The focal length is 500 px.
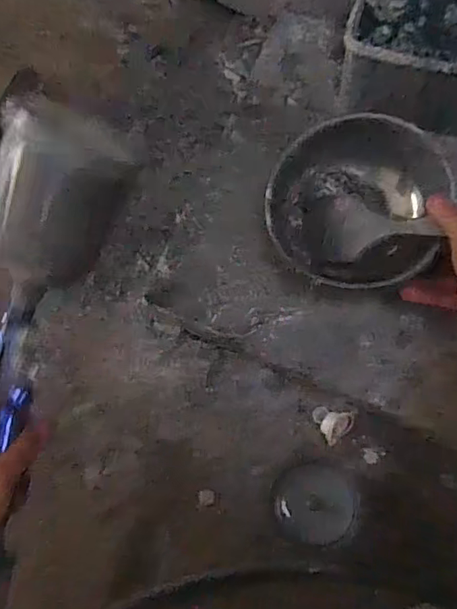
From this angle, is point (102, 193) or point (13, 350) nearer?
point (13, 350)

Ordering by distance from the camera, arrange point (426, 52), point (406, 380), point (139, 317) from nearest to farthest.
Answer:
1. point (426, 52)
2. point (406, 380)
3. point (139, 317)

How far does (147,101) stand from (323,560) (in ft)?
2.03

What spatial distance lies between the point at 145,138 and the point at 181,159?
0.06 meters

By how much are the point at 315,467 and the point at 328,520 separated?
6.1 cm

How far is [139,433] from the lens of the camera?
2.063 ft

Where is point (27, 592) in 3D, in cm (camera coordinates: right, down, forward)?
(-25.1, 35.9, 57.9)

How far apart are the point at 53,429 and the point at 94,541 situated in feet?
0.50

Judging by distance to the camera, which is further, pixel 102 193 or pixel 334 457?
pixel 102 193

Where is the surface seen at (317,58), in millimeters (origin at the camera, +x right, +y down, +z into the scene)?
(100, -278, 615)

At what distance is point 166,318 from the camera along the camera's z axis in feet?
2.08

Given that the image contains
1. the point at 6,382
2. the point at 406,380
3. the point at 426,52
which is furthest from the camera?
the point at 406,380

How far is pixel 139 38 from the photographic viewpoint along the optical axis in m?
0.71

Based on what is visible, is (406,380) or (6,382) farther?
(406,380)

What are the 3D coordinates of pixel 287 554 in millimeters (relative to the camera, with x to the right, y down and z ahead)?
(70, 293, 570)

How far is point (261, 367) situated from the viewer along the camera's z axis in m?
0.61

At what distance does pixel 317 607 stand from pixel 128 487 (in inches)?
10.37

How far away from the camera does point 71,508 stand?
61.3 cm

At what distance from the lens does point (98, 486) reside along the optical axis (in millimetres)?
620

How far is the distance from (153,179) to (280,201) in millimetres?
199

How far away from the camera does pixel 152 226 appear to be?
0.65 metres

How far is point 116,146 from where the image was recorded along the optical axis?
2.203 feet

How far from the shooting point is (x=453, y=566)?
500mm
